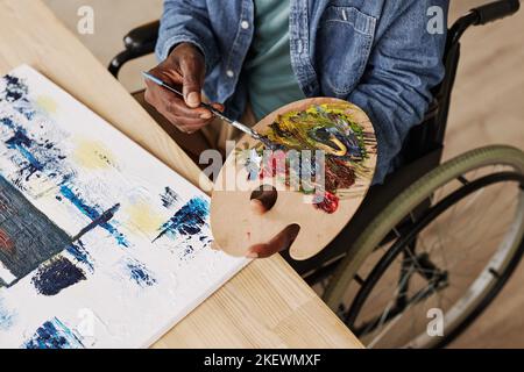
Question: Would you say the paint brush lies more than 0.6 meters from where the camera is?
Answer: Yes.

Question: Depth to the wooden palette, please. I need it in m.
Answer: Approx. 1.36 meters.

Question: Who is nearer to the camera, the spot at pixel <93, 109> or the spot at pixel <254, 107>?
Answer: The spot at pixel <93, 109>.

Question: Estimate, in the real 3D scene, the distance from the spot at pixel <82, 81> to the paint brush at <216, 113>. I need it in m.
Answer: Approx. 0.25 meters.

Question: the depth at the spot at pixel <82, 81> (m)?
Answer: Approx. 1.57 meters.

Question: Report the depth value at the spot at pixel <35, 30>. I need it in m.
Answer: Approx. 1.63 meters.

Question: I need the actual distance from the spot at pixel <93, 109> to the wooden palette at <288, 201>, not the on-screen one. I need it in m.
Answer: Approx. 0.37 meters.

